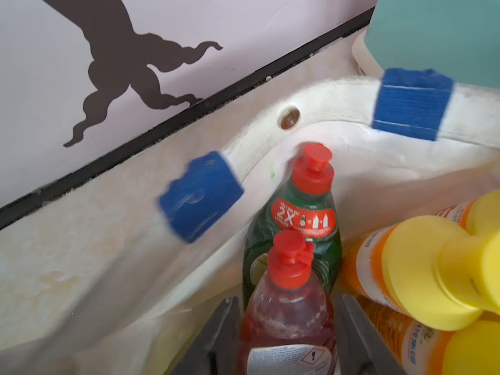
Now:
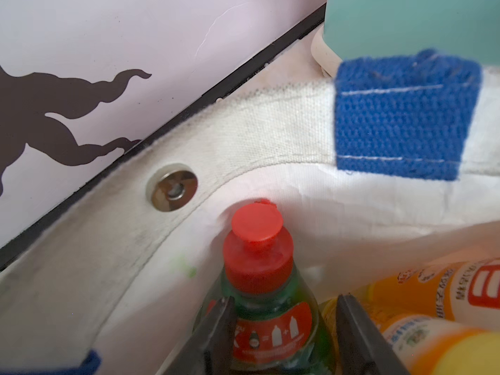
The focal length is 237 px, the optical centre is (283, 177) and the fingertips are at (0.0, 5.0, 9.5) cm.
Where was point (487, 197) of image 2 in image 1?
[451, 152]
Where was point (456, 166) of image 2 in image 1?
[436, 132]
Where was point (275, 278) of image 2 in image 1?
[321, 187]
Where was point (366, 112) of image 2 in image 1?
[394, 97]
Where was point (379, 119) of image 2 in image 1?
[400, 102]
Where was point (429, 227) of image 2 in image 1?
[418, 170]
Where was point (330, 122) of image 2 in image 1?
[374, 100]
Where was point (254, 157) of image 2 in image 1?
[326, 113]
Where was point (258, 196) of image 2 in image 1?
[318, 140]
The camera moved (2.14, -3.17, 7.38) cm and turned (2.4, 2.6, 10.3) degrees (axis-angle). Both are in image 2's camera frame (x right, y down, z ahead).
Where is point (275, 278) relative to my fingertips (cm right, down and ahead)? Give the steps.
In image 1: (321, 187)
Lens distortion: small
Without the rotation = (321, 187) rotated by (-2.4, -2.6, -10.3) degrees = (312, 191)
Shift in y = 191 - 278 = -87 px
Pixels from centre = 191 - 177 = 14 px
Depth = (focal length · move down - pixels from centre · move ahead) / shift = (237 · (-3.17) - 14 · 7.38) / (-87) = (-751.29 - 103.32) / (-87) = -854.61 / (-87) = 9.8 cm
Right of the camera ≈ -0.3 cm
Down from the camera ≈ 3.9 cm
Offset = (right, down, depth) - fingertips = (-0.3, 3.9, 9.8) - (0.0, 5.0, 9.5) = (-0.3, -1.1, 0.3) cm
Would the fingertips close on that exact spot? maybe
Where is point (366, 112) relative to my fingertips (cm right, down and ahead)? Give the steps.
In image 1: (394, 97)
Lens distortion: small, but non-square pixels can throw off triangulation
Estimated depth ≈ 8.0 cm
Right of the camera = (x - centre x) · depth / focal length = (366 - 283) · 8.0 / 237 = 2.8 cm
Down from the camera = (y - centre y) · depth / focal length = (112 - 177) · 8.0 / 237 = -2.2 cm
Offset = (right, down, depth) - fingertips = (2.8, -2.2, 8.0) - (0.0, 5.0, 9.5) = (2.8, -7.2, -1.5) cm
Would the fingertips close on that exact spot? no
